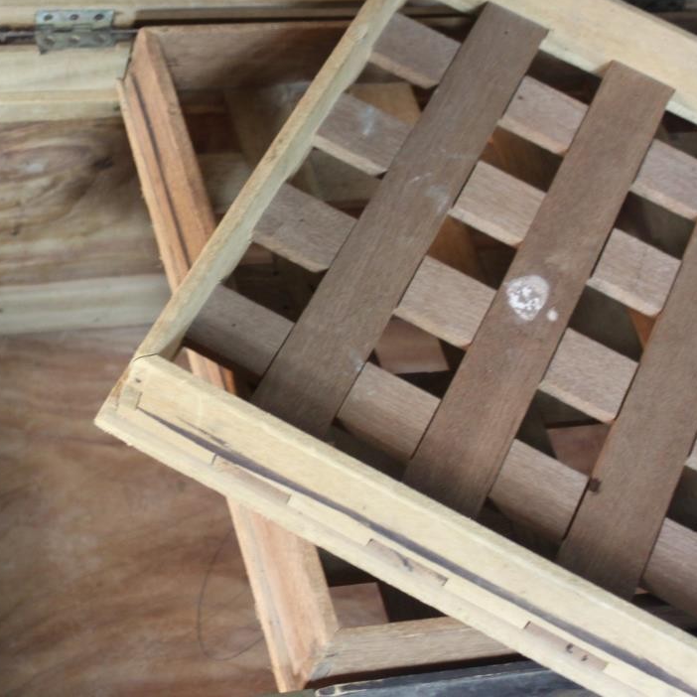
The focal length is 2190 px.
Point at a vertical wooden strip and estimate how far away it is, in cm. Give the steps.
Position in the image: (539, 295)
Endpoints: (441, 500), (641, 76)
Size in pixels = √((641 − 441)² + (500 − 76)²) = 469 px
Actual size ≈ 24.6 cm
Depth = focal length × actual size / size in pixels = 2190 × 24.6 / 469 = 114.9 cm
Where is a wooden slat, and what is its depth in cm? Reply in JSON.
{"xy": [522, 467], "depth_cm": 110.0}
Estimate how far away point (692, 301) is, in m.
1.172
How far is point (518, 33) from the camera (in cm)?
125.7
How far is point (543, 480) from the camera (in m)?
1.099
